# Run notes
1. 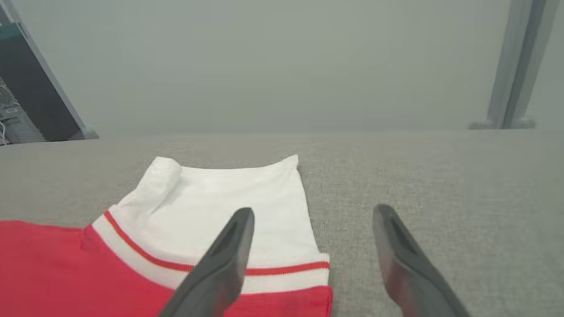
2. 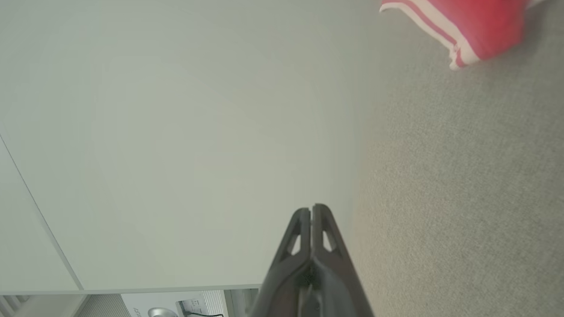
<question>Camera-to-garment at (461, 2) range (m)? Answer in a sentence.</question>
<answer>The range from the camera to the garment at (461, 2) is 0.145 m.</answer>
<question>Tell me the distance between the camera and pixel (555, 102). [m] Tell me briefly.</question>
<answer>The camera sees pixel (555, 102) at a depth of 0.122 m.</answer>
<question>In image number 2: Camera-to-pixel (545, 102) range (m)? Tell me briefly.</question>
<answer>The camera's distance to pixel (545, 102) comes out to 0.127 m.</answer>
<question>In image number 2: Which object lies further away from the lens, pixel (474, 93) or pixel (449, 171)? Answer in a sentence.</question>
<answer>Checking pixel (474, 93) against pixel (449, 171), the farther from the camera turns out to be pixel (449, 171).</answer>
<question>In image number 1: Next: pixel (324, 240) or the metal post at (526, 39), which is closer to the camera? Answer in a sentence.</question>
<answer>Of the metal post at (526, 39) and pixel (324, 240), the one nearer the lens is pixel (324, 240).</answer>
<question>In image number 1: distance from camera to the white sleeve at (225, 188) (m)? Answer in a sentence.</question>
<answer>Along the camera's viewing axis, the white sleeve at (225, 188) is 0.224 m out.</answer>
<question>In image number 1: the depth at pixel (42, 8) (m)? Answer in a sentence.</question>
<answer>Relative to the camera, pixel (42, 8) sits at a depth of 0.579 m.</answer>
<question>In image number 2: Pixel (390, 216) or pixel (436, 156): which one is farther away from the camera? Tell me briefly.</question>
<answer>For pixel (390, 216) versus pixel (436, 156), the deeper object is pixel (390, 216).</answer>
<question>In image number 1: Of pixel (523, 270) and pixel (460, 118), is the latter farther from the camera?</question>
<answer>Yes.</answer>
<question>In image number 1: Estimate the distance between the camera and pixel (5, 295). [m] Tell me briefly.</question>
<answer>Along the camera's viewing axis, pixel (5, 295) is 0.184 m out.</answer>
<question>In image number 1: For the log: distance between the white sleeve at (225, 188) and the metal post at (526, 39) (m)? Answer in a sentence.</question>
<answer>The direct distance between the white sleeve at (225, 188) and the metal post at (526, 39) works out to 0.495 m.</answer>
